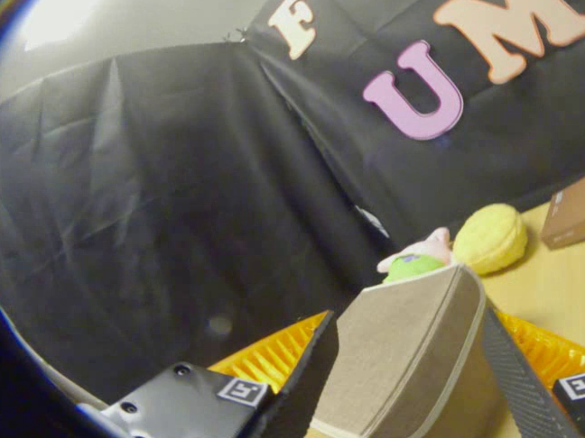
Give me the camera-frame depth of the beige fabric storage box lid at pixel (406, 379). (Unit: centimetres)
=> 19.5
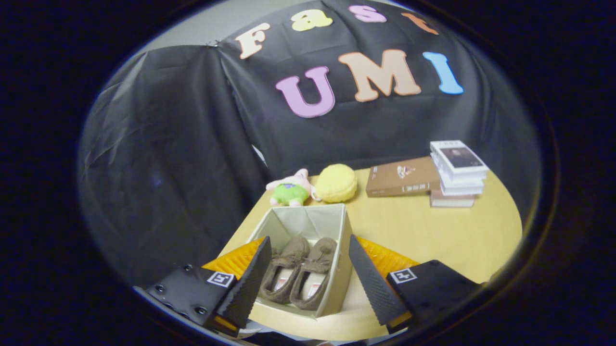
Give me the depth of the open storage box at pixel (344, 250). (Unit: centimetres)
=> 25.7
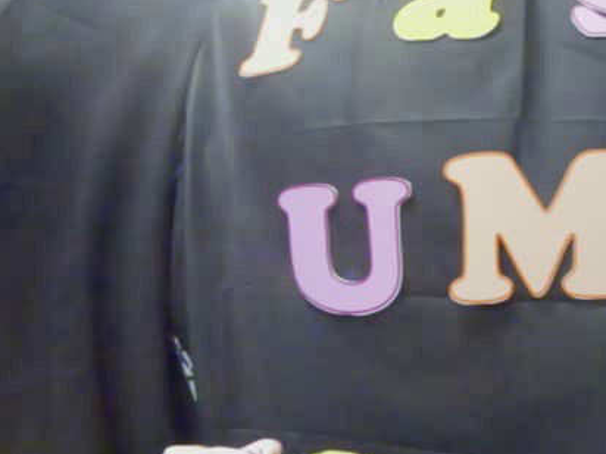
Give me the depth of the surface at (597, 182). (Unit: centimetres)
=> 77.5
